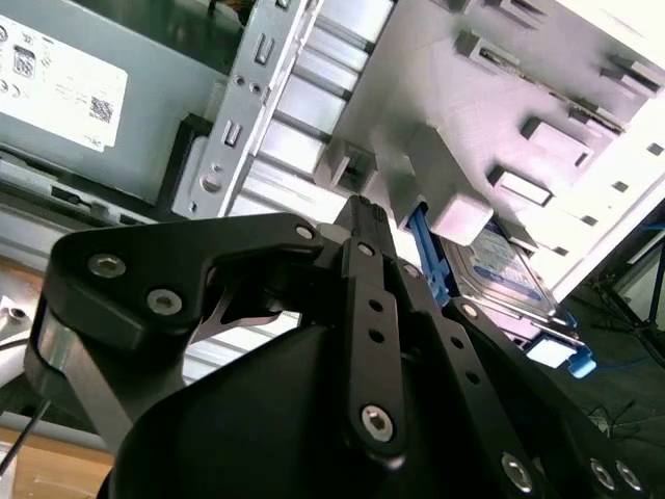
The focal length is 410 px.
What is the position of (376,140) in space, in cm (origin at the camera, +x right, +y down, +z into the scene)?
(3.8, -9.1, 35.2)

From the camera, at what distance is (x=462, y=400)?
0.08 m

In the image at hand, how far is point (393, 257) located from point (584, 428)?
2.71 inches

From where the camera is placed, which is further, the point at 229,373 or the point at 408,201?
the point at 408,201

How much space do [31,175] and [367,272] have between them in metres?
0.18

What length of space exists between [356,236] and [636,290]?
1524 millimetres

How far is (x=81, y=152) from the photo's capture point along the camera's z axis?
19.9 cm

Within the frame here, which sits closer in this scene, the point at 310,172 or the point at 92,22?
the point at 92,22

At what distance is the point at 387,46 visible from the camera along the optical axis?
0.31 meters

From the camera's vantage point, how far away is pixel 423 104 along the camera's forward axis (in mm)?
334

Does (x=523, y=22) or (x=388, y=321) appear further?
(x=523, y=22)

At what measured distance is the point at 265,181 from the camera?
37.9 centimetres

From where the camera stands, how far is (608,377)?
168.6 centimetres

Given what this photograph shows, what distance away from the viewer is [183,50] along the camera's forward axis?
0.18 m

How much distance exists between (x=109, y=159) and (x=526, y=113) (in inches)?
12.18

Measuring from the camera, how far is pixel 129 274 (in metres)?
0.07

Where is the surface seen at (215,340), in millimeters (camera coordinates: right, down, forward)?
(-138, 110, 486)

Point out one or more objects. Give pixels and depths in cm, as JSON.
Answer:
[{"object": "disk", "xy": [498, 274], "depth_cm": 29.1}]
